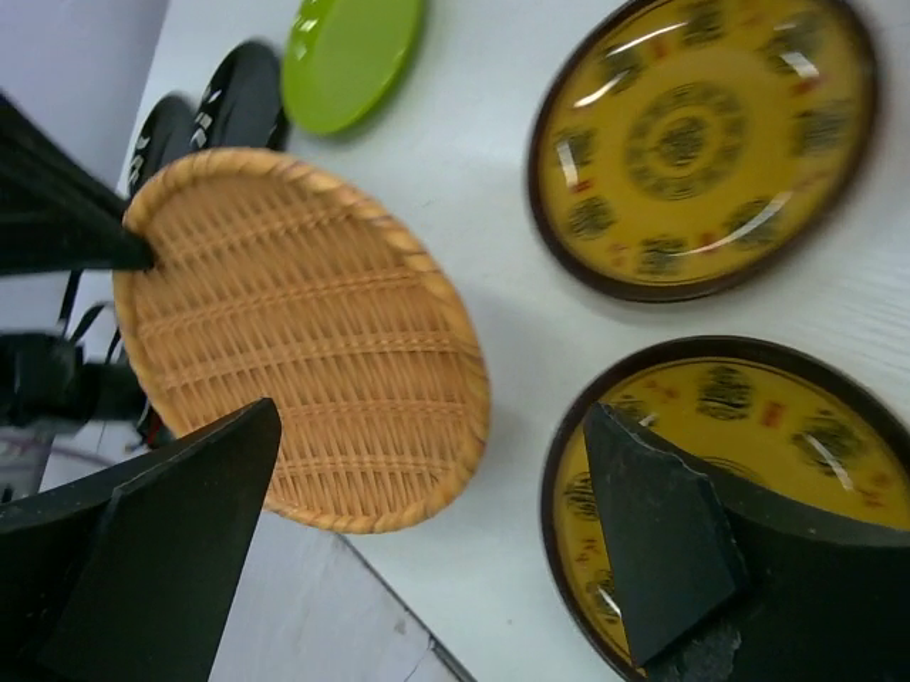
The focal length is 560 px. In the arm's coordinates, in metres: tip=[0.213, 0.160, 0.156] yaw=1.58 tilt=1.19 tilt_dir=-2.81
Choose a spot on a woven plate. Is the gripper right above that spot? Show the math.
Woven plate: at (289, 291)
Spot straight below the gripper: (631, 430)
Gap right in the picture ≈ -0.090 m
Gap up in the picture ≈ 0.053 m
Picture right, in the arm's axes = (cos(yaw), sin(yaw)) = (cos(1.58), sin(1.58)) = (-0.009, 1.000)
Picture up, in the arm's axes = (-sin(yaw), cos(yaw)) = (-1.000, -0.009)
Move = gap right × picture right + gap up × picture up = -0.090 × (-0.009, 1.000) + 0.053 × (-1.000, -0.009) = (-0.052, -0.090) m
Target = tip + move = (0.213, 0.160) + (-0.052, -0.090) = (0.161, 0.070) m
Length of the move = √((-0.052)² + (-0.090)²) = 0.104 m
Lined up (within 0.02 m)? 0.104 ≥ 0.02, so no
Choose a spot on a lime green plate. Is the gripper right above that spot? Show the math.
Lime green plate: at (349, 46)
Spot straight below the gripper: (631, 430)
Gap right in the picture ≈ -0.198 m
Gap up in the picture ≈ 0.294 m
Picture right, in the arm's axes = (cos(yaw), sin(yaw)) = (cos(1.58), sin(1.58)) = (-0.009, 1.000)
Picture up, in the arm's axes = (-sin(yaw), cos(yaw)) = (-1.000, -0.009)
Move = gap right × picture right + gap up × picture up = -0.198 × (-0.009, 1.000) + 0.294 × (-1.000, -0.009) = (-0.292, -0.201) m
Target = tip + move = (0.213, 0.160) + (-0.292, -0.201) = (-0.079, -0.041) m
Length of the move = √((-0.292)² + (-0.201)²) = 0.354 m
Lined up (within 0.02 m)? 0.354 ≥ 0.02, so no
